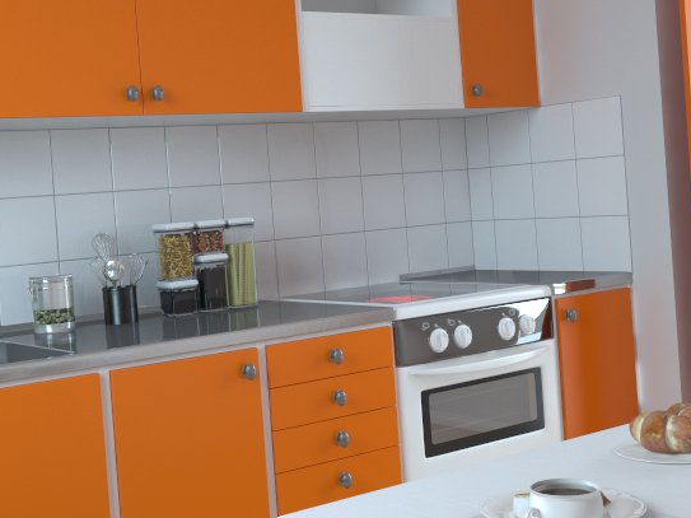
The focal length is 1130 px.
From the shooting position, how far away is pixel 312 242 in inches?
145

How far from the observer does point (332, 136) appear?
373 cm

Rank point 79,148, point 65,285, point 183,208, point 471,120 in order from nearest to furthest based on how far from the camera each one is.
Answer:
point 65,285 < point 79,148 < point 183,208 < point 471,120

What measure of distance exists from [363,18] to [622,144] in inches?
35.9

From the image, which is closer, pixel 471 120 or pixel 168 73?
pixel 168 73

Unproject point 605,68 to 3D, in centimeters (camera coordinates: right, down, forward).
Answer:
(81, -60, 362)

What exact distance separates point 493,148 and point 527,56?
37 cm

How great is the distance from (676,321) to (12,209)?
1.99 m

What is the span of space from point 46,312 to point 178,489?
2.05 ft

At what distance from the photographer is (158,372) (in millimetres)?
2552

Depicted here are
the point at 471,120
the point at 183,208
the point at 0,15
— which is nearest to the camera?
the point at 0,15

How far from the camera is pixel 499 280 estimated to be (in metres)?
3.60

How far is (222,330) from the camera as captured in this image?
2714mm

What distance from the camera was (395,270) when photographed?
153 inches

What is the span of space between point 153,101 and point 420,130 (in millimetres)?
1321

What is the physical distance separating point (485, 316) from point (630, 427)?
1.51 m

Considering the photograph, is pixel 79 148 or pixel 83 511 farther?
pixel 79 148

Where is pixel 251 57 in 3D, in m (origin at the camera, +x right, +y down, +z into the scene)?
(-0.26, -0.56, 3.09)

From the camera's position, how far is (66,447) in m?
2.41

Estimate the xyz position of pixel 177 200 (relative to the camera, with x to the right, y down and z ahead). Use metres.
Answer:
(-0.50, -0.18, 3.35)

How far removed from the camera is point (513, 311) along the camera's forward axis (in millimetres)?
3275

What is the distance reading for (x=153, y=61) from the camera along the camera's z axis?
9.49 ft

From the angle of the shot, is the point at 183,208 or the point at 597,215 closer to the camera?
the point at 183,208
